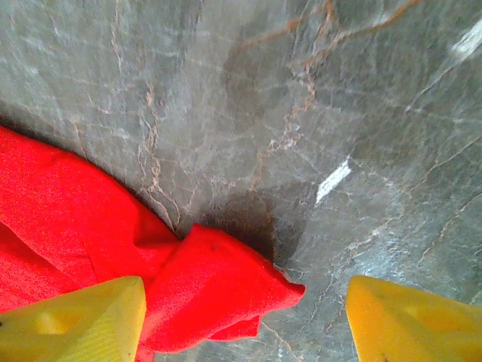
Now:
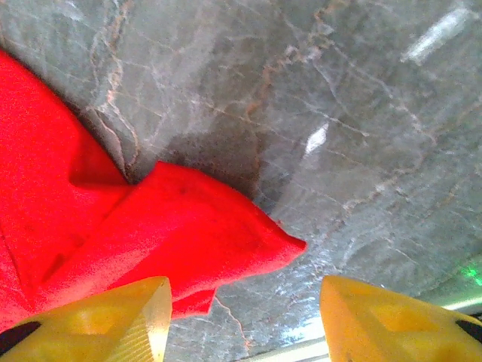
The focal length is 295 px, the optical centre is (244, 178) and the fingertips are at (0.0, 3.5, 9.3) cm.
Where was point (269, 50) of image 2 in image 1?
[257, 144]
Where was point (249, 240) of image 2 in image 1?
[264, 285]
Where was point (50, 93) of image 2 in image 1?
[115, 183]
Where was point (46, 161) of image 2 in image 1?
[118, 228]
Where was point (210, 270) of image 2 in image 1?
[241, 306]
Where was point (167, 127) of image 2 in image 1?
[197, 198]
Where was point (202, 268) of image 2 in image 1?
[233, 306]
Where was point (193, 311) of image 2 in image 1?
[243, 335]
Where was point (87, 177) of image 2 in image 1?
[146, 238]
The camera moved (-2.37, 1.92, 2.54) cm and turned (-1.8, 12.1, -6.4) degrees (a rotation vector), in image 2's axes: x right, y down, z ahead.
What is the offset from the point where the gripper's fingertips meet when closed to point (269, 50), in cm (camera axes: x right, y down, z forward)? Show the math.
In image 1: (257, 144)
Lens distortion: small
Without the rotation = (257, 144) rotated by (1.8, -12.1, 6.4) degrees = (199, 132)
Disparity in y = 132 - 50 = 82 px
Pixels from centre = 132 - 178 = -46 px
Depth = (focal length · move down - pixels from centre · move ahead) / disparity = (295 · 1.92 - (-46) · 2.54) / 82 = (566.4 - (-116.84)) / 82 = 683.24 / 82 = 8.3 cm
Right of the camera = (x - centre x) · depth / focal length = (269 - 244) · 8.3 / 295 = 0.7 cm
Down from the camera = (y - centre y) · depth / focal length = (50 - 178) · 8.3 / 295 = -3.6 cm
Offset = (right, down, depth) - fingertips = (0.7, -3.6, 8.3) - (0.0, 3.5, 9.3) = (0.7, -7.1, -1.0) cm
Between the fingers? no
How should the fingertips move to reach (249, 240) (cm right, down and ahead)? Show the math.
In image 1: (264, 285)
Lens distortion: small
Without the rotation = (264, 285) rotated by (1.8, -12.1, 6.4) degrees = (190, 274)
Disparity in x = 190 - 249 = -59 px
Pixels from centre = 190 - 244 = -54 px
Depth = (focal length · move right - pixels from centre · move ahead) / disparity = (295 · (-2.37) - (-54) · 2.54) / (-59) = (-699.15 - (-137.16)) / (-59) = -561.99 / (-59) = 9.5 cm
Right of the camera = (x - centre x) · depth / focal length = (249 - 244) · 9.5 / 295 = 0.2 cm
Down from the camera = (y - centre y) · depth / focal length = (240 - 178) · 9.5 / 295 = 2.0 cm
Offset = (right, down, depth) - fingertips = (0.2, 2.0, 9.5) - (0.0, 3.5, 9.3) = (0.2, -1.5, 0.2) cm
Between the fingers? maybe
